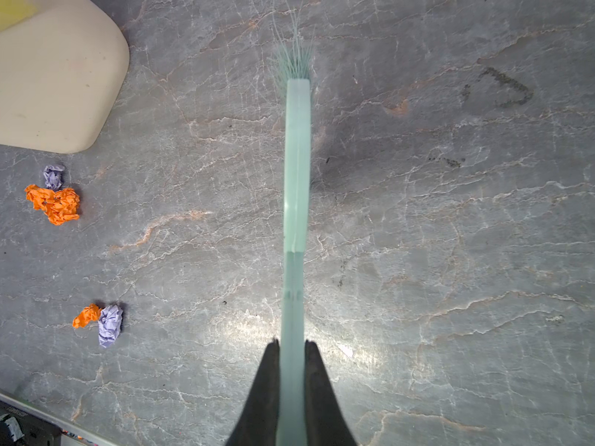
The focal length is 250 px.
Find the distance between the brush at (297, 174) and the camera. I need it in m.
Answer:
0.096 metres
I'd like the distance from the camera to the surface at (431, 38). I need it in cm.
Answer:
22.2 centimetres
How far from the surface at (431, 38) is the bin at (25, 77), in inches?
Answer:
15.3 inches
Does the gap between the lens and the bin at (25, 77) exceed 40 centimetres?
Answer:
no
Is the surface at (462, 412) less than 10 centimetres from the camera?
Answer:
no
